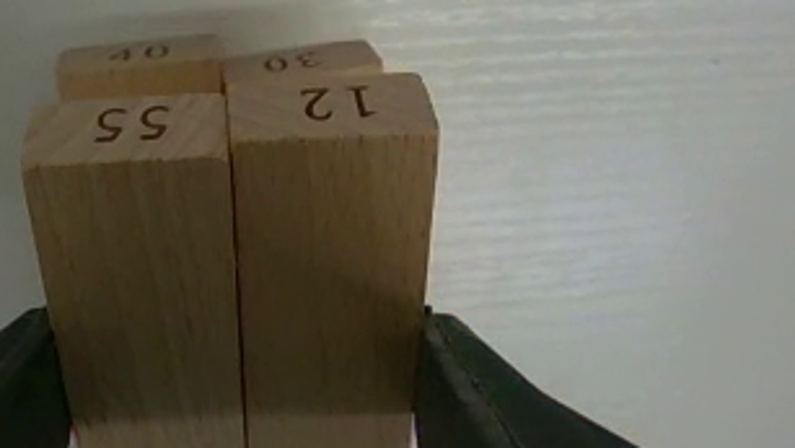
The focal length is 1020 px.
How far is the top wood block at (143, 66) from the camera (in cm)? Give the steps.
Real size ≈ 2.4 cm
Endpoints: (57, 71), (220, 63)
Size in the image = √((220 - 57)² + (71 - 63)²) = 163 px
Depth = focal length × real size / size in the image = 1020 × 2.4 / 163 = 15.0 cm
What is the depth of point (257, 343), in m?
0.14
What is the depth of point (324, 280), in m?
0.13
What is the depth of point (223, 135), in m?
0.12
